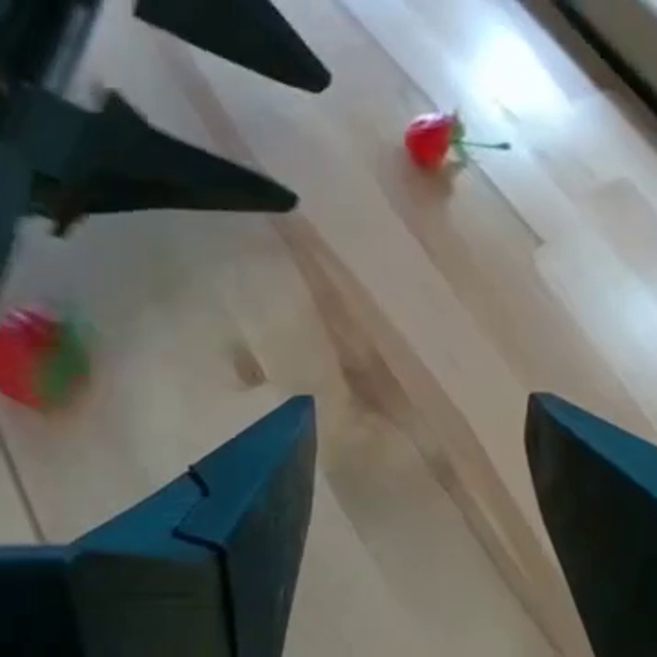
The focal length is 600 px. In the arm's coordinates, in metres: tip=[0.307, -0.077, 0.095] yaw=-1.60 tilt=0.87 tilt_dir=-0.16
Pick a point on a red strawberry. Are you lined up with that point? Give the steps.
Red strawberry: pixel (437, 130)
Where the gripper would land, going straight down: (354, 531)
Error right in the picture ≈ 0.032 m
Error up in the picture ≈ 0.177 m
Picture right, in the arm's axes = (cos(yaw), sin(yaw)) = (cos(-1.60), sin(-1.60)) = (-0.029, -1.000)
Picture up, in the arm's axes = (-sin(yaw), cos(yaw)) = (1.000, -0.029)
Move = error right × picture right + error up × picture up = 0.032 × (-0.029, -1.000) + 0.177 × (1.000, -0.029) = (0.176, -0.037) m
Target = tip + move = (0.307, -0.077) + (0.176, -0.037) = (0.483, -0.114) m
Distance to move = √(0.176² + (-0.037)²) = 0.180 m
Lined up (within 0.02 m)? 0.180 ≥ 0.02, so no
